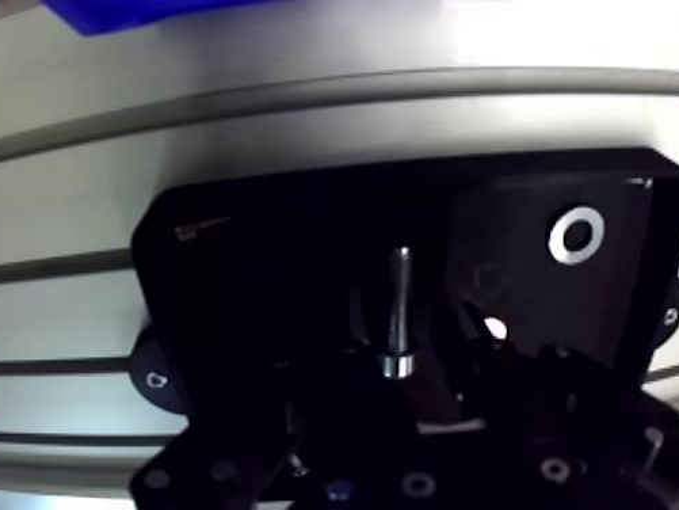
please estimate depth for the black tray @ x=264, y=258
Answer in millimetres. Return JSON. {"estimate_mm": 175}
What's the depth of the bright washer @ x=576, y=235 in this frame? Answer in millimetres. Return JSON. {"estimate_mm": 180}
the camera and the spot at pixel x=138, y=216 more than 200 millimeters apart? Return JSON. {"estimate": false}
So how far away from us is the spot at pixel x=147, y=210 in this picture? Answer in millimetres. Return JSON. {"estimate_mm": 159}
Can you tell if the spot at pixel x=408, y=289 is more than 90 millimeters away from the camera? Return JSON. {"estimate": true}
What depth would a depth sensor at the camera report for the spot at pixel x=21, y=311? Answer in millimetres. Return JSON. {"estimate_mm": 187}
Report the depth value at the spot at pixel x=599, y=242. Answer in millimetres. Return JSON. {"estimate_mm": 180}
